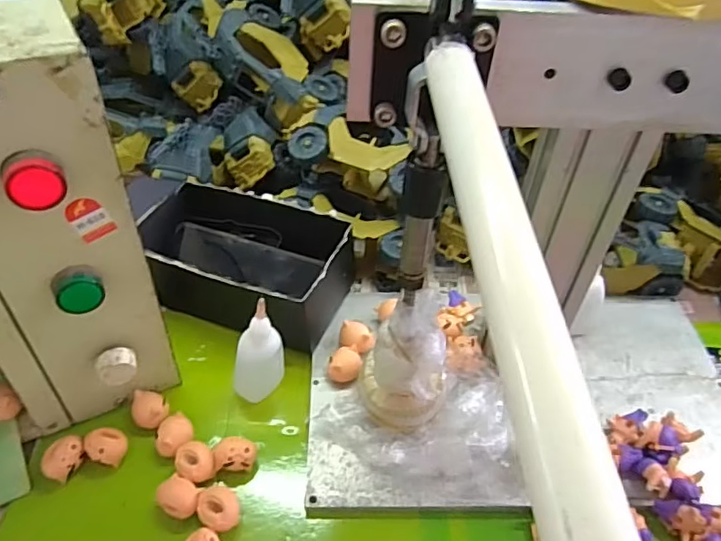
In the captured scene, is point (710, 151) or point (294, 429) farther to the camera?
point (710, 151)

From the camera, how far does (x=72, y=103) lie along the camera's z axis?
281 millimetres

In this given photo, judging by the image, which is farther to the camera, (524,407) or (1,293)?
(1,293)

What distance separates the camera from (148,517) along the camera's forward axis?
39.1 cm

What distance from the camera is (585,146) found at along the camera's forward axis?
333 millimetres

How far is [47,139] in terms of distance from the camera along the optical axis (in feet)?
0.940

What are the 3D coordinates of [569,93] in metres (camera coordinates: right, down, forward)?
(0.109, -0.092, 0.294)

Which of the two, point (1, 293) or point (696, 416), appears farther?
point (696, 416)

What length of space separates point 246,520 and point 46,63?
0.308 m

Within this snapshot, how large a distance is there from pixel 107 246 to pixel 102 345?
0.085 metres

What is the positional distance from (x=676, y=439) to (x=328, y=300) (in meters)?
0.293

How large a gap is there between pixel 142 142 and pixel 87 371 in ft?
0.992

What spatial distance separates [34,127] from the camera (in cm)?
28.0

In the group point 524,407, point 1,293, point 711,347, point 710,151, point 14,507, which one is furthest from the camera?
point 710,151

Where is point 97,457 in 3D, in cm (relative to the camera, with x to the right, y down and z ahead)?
(-18.7, 13.3, 40.1)

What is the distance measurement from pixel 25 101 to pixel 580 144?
0.296 metres

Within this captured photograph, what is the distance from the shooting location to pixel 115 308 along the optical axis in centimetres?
38.1

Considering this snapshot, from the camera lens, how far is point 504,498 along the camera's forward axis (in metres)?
0.407

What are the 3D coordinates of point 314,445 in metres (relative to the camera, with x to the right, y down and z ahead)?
(-0.035, 0.132, 0.427)

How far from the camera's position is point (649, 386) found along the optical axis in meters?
0.479

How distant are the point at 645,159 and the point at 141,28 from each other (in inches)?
21.46

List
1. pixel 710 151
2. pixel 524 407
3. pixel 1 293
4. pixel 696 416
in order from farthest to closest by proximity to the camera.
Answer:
pixel 710 151
pixel 696 416
pixel 1 293
pixel 524 407

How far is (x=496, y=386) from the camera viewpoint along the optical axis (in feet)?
1.465
